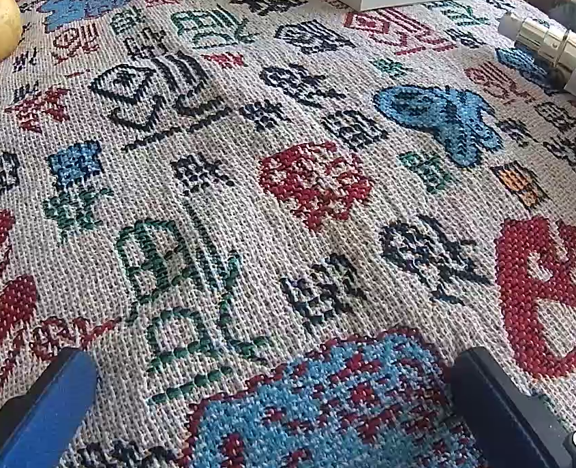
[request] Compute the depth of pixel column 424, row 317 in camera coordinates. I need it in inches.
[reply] 4.9 inches.
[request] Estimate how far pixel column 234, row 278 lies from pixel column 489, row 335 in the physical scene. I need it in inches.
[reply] 3.3 inches.
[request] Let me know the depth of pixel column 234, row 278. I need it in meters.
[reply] 0.131 meters.
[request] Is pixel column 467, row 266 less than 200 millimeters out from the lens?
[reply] Yes.
